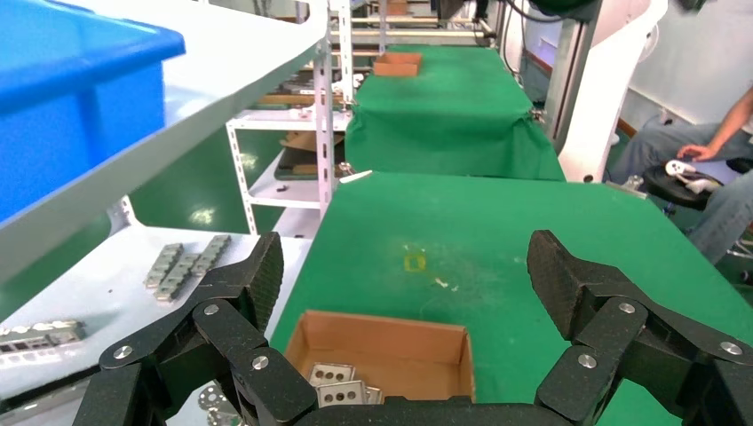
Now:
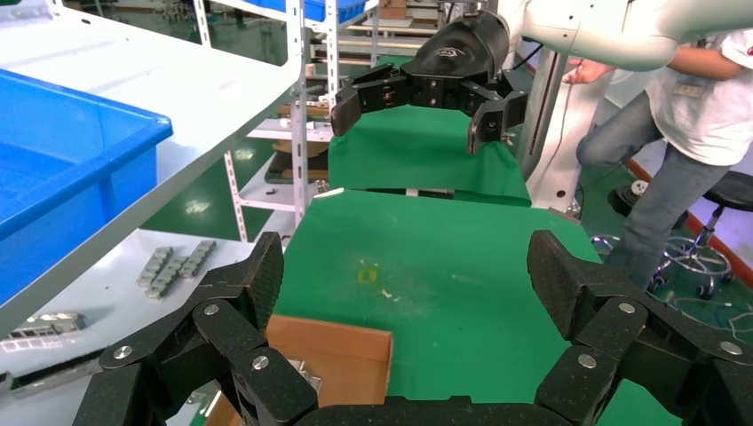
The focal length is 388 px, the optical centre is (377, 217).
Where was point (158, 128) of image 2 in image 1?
[165, 41]
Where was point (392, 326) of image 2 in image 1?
[456, 319]
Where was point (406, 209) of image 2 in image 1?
[446, 189]
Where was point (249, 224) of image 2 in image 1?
[259, 223]
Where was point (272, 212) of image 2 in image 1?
[284, 210]
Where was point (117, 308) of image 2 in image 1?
[122, 313]
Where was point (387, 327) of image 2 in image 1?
[452, 320]
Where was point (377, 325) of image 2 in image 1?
[437, 319]
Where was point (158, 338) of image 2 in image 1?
on the gripper
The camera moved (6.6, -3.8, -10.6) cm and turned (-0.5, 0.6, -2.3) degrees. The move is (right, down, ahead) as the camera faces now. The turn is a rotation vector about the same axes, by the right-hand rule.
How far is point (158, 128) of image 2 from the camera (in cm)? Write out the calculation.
Same point in image 1: (165, 41)
Lens distortion: small
Without the rotation = (165, 41) rotated by (0.5, -0.6, 2.3) degrees = (166, 27)
Parallax in y = 27 - 128 = -101 px
Pixels from centre = 27 - 217 = -190 px
Depth = (focal length * move down - pixels from centre * move ahead) / parallax = (388 * (-3.8) - (-190) * (-10.6)) / (-101) = (-1474.4 - 2014) / (-101) = -3488.4 / (-101) = 34.5 cm
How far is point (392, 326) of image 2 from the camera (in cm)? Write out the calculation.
Same point in image 1: (456, 319)
Lens distortion: small
Without the rotation = (456, 319) rotated by (0.5, -0.6, 2.3) degrees = (448, 318)
Parallax in x = 448 - 392 = 56 px
Pixels from centre = 448 - 377 = 71 px
Depth = (focal length * move right - pixels from centre * move ahead) / parallax = (388 * 6.6 - 71 * (-10.6)) / 56 = (2560.8 - (-752.6)) / 56 = 3313.4 / 56 = 59.2 cm
